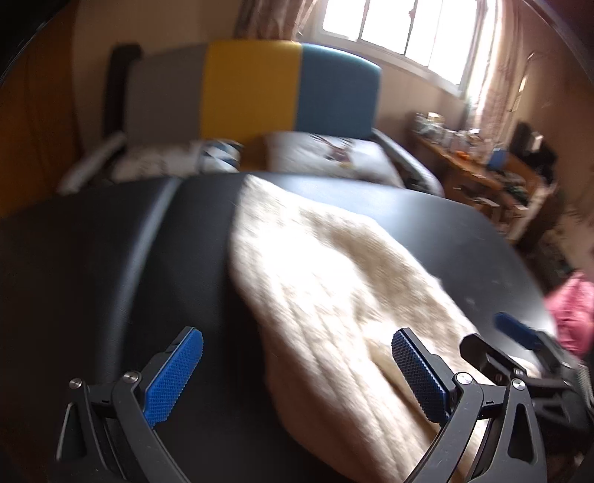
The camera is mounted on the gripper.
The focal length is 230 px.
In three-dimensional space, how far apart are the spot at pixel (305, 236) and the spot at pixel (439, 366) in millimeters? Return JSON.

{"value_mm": 224}

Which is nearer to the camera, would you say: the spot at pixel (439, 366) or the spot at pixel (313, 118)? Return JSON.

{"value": "spot at pixel (439, 366)"}

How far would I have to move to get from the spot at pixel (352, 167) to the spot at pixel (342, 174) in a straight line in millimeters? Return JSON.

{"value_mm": 52}

